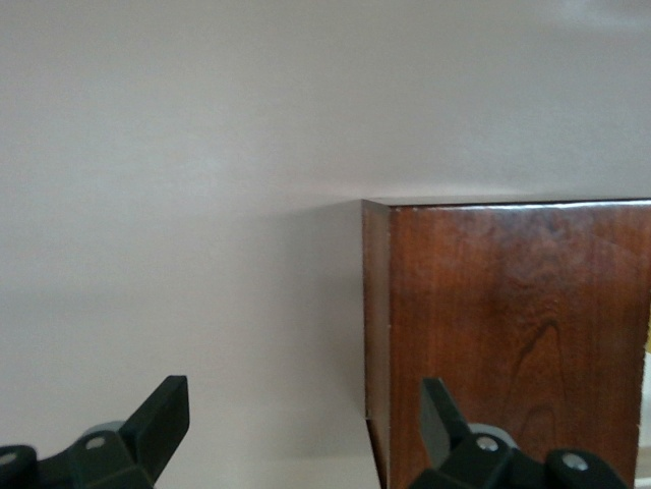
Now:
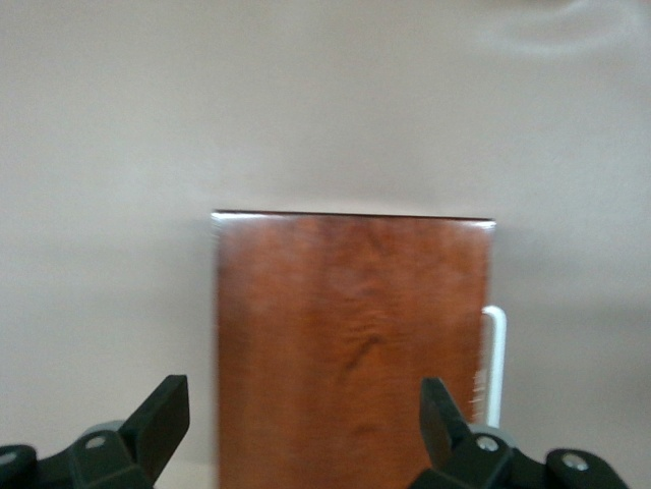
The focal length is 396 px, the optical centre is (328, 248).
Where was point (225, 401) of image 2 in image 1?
[398, 400]
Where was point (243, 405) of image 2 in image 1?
[418, 401]
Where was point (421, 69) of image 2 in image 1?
[514, 47]
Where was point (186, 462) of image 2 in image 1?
[288, 460]
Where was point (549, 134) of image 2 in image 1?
[639, 107]
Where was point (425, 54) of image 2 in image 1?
[518, 31]
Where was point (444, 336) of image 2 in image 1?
[615, 314]
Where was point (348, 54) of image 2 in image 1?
[440, 33]
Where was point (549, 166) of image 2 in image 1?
[639, 139]
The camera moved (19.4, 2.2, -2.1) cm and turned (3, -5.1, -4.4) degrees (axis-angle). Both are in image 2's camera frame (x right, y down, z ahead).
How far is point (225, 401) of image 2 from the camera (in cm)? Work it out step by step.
Same point in image 1: (398, 400)
Lens distortion: small
Corrected for the turn = (398, 400) rotated by (-3, 5.1, 4.4) degrees = (424, 434)
Parallax in x = 424 − 225 = 199 px
Pixels from centre = 424 − 328 = 96 px
Depth = (focal length × move right − pixels from centre × move ahead) ÷ parallax = (396 × 19.4 − 96 × (-2.1)) ÷ 199 = (7682.4 − (-201.6)) ÷ 199 = 7884 ÷ 199 = 39.6 cm
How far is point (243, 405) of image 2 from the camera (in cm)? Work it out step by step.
Same point in image 1: (418, 401)
Lens distortion: small
Corrected for the turn = (418, 401) rotated by (-3, 5.1, 4.4) degrees = (445, 438)
Parallax in x = 445 − 243 = 202 px
Pixels from centre = 445 − 328 = 117 px
Depth = (focal length × move right − pixels from centre × move ahead) ÷ parallax = (396 × 19.4 − 117 × (-2.1)) ÷ 202 = (7682.4 − (-245.7)) ÷ 202 = 7928.1 ÷ 202 = 39.2 cm
